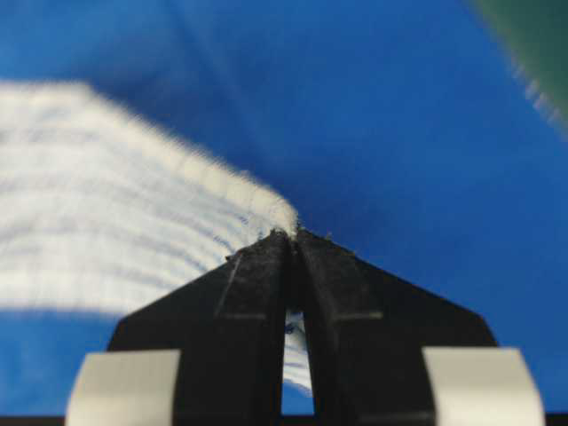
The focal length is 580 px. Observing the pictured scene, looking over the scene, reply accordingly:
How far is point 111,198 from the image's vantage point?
0.343 metres

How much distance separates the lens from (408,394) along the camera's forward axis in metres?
0.076

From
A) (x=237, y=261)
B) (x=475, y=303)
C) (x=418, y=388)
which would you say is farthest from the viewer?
(x=475, y=303)

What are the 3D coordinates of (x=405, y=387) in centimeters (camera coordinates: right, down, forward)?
(1.6, 2.2, 7.6)

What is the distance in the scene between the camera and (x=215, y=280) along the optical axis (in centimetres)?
10.7

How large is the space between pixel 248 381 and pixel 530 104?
0.356m

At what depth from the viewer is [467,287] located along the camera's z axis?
33.7 cm

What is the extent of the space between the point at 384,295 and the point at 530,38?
0.357m

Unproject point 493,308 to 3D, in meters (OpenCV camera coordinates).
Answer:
(0.123, 0.050, 0.332)

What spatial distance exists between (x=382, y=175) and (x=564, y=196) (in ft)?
0.366

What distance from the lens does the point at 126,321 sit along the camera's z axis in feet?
0.275

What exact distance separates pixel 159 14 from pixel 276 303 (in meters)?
0.364

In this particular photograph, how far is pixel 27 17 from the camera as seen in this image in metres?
0.425

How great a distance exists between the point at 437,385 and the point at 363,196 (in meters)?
0.289

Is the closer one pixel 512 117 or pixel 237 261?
pixel 237 261

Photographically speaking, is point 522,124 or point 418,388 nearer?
point 418,388

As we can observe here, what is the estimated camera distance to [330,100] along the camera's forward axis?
386 millimetres

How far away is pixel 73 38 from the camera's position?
1.364 feet

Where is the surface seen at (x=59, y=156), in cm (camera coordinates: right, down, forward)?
(-13.7, -4.0, 35.7)

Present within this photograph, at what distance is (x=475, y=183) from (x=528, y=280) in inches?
2.64

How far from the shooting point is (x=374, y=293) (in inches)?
3.86

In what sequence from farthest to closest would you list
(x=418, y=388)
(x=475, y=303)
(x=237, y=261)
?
(x=475, y=303) → (x=237, y=261) → (x=418, y=388)

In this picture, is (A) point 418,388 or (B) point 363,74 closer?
(A) point 418,388
